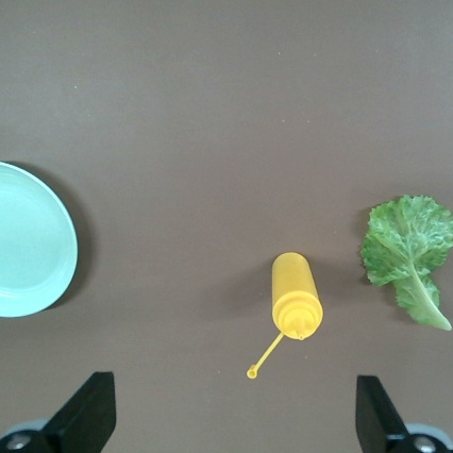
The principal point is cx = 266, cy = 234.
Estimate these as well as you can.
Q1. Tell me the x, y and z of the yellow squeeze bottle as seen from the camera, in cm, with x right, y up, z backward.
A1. (3.0, -7.0, -38.1)

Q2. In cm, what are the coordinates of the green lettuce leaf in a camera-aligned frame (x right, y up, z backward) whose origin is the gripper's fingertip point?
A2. (18.2, 5.0, -33.0)

